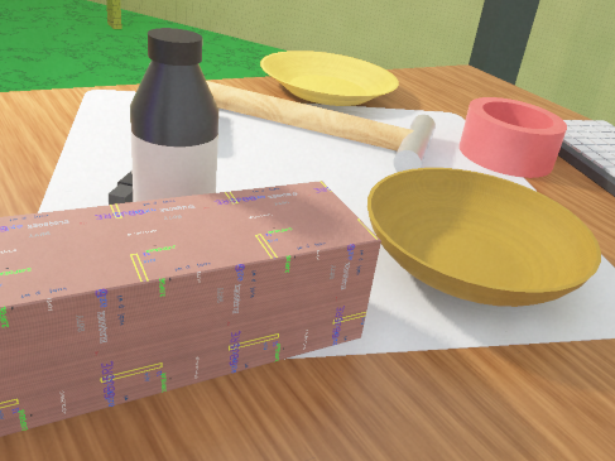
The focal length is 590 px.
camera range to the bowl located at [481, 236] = 465 millimetres
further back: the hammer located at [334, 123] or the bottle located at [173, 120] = the hammer
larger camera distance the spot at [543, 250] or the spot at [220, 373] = the spot at [543, 250]
